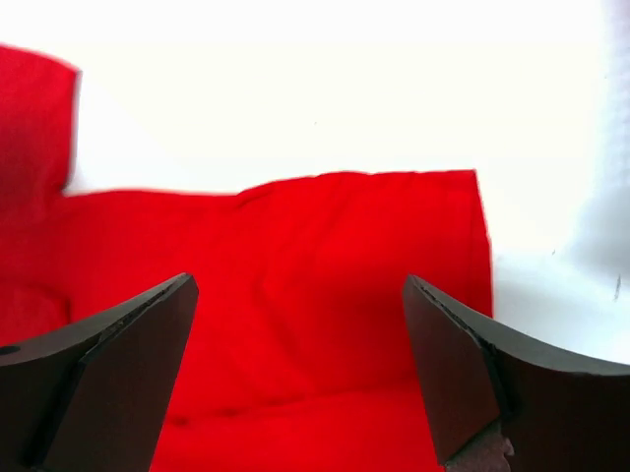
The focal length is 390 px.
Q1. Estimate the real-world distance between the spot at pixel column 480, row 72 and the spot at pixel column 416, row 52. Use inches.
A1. about 1.8 in

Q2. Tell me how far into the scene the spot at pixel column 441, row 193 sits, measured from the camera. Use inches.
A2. about 10.4 in

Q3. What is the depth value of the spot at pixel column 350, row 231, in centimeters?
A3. about 28.6 cm

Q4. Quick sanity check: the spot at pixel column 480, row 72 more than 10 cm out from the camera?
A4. yes

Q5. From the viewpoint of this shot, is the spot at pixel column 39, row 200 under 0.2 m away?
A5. no

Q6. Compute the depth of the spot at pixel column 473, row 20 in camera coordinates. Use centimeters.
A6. about 25.0 cm

